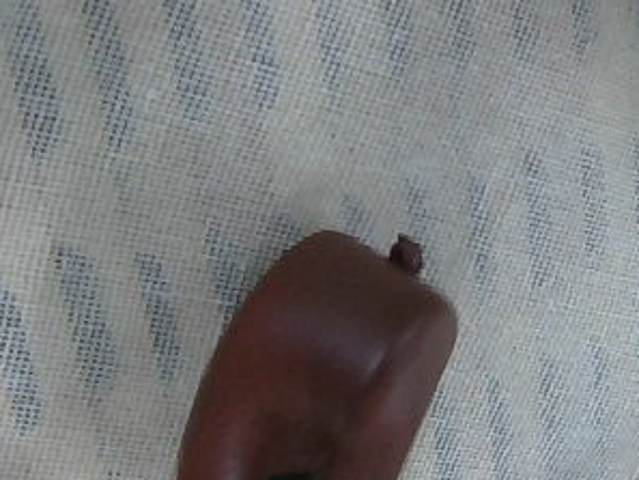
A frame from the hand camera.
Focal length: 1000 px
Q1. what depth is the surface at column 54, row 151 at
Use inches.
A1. The depth is 7 inches.

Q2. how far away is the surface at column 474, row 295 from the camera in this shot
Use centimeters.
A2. I'd say 22 centimeters.

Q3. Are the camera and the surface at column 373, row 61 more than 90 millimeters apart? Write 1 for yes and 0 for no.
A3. 1

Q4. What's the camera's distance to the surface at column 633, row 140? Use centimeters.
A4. 22 centimeters or so.

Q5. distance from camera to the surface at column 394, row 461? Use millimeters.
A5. The surface at column 394, row 461 sits about 193 millimeters away.

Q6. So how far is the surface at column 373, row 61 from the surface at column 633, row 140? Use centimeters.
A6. 7 centimeters

